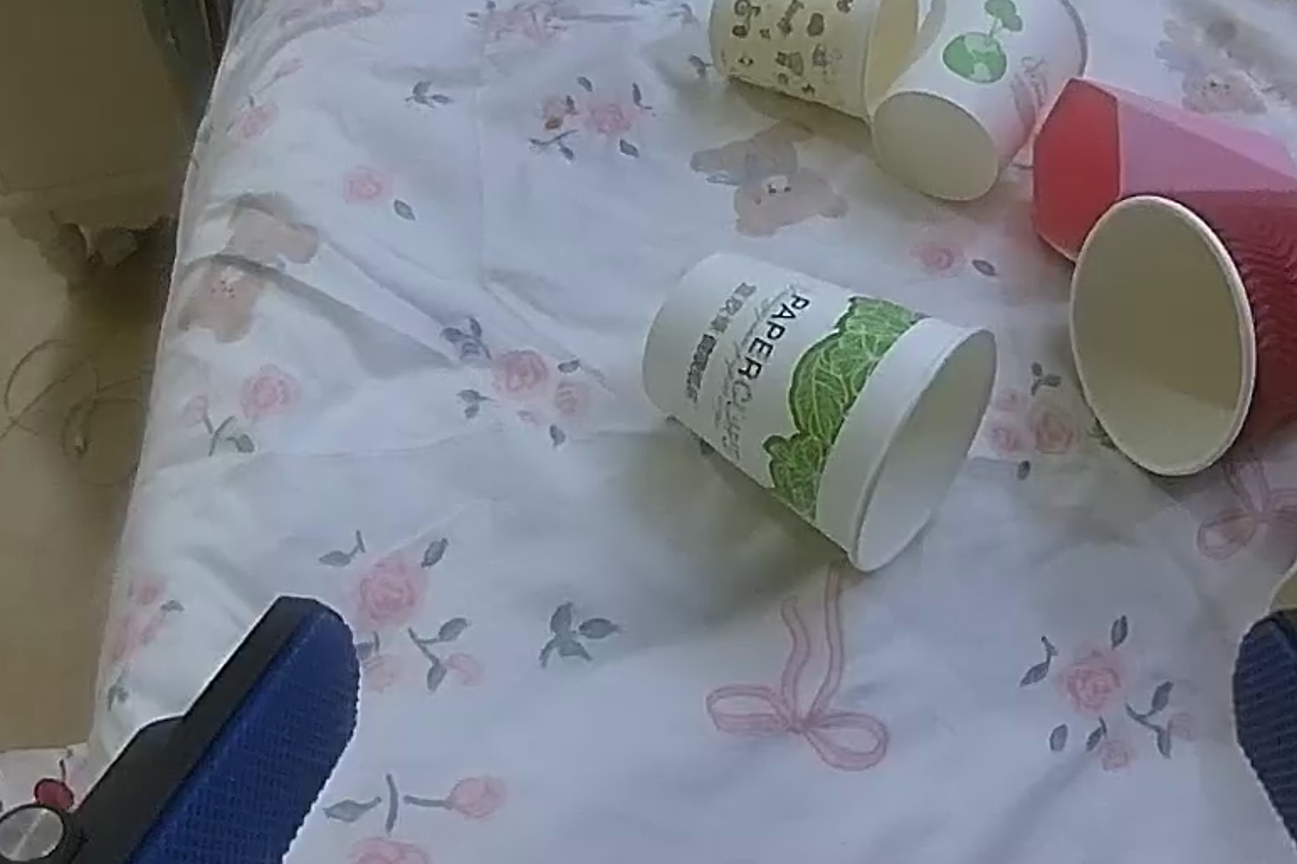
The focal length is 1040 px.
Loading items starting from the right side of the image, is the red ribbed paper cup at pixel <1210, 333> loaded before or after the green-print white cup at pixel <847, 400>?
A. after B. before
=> B
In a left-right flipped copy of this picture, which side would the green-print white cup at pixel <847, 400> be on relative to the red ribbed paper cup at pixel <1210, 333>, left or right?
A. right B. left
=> A
